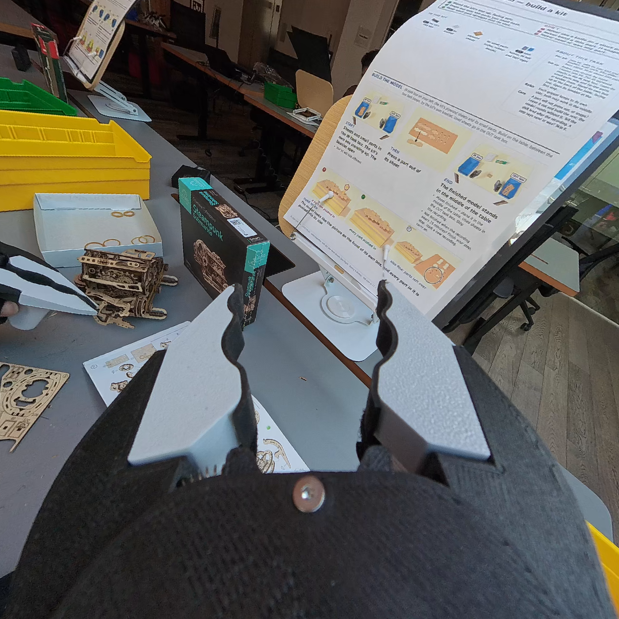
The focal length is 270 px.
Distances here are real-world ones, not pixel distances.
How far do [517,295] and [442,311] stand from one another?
1.553 m

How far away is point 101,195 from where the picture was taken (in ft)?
1.824

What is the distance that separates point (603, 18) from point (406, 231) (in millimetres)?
304

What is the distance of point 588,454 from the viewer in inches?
58.58

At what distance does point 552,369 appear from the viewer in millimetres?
1949

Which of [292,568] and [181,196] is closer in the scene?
[292,568]

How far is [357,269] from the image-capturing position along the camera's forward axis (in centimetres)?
40.6

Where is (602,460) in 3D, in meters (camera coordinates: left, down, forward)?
(-1.633, 0.832, 1.489)

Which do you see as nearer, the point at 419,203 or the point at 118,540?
the point at 118,540

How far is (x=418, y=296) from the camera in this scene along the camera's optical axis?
0.363m

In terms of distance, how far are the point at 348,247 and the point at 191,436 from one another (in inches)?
14.99

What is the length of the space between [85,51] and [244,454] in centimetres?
142.4

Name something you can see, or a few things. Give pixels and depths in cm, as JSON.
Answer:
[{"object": "shallow white tray", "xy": [92, 221], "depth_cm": 54.1}, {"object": "stand", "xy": [321, 145], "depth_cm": 42.6}]

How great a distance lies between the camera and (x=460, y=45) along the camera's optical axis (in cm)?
32.6

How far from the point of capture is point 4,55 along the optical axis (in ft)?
3.568

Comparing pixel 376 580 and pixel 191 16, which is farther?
pixel 191 16

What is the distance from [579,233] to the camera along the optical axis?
339.7 centimetres

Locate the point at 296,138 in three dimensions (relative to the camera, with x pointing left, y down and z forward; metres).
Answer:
(0.089, -1.287, 1.992)
